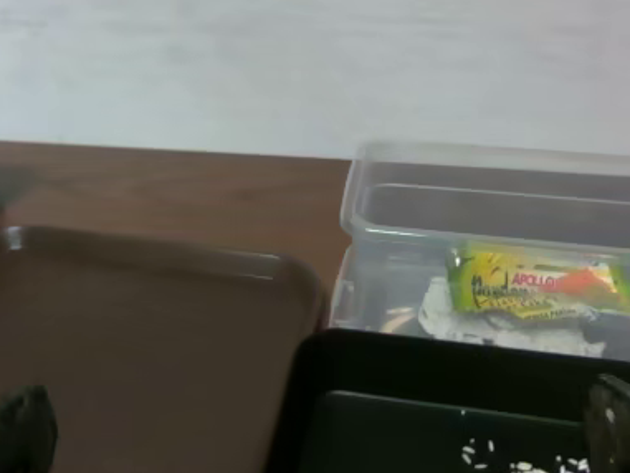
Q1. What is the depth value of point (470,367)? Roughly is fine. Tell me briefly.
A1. The estimated depth of point (470,367) from the camera is 30 cm.

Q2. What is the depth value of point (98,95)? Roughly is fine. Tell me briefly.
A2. The estimated depth of point (98,95) from the camera is 61 cm.

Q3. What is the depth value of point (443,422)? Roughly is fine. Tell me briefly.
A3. The estimated depth of point (443,422) from the camera is 30 cm.

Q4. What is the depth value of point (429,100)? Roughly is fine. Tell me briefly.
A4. The estimated depth of point (429,100) from the camera is 57 cm.

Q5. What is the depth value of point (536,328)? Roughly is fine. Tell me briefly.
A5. The estimated depth of point (536,328) from the camera is 32 cm.

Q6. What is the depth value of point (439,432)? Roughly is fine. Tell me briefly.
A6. The estimated depth of point (439,432) from the camera is 30 cm.

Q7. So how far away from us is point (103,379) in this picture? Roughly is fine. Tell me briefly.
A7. From where the picture was taken, point (103,379) is about 32 cm away.

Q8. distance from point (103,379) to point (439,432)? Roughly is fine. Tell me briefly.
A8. The actual distance between point (103,379) and point (439,432) is close to 20 cm.

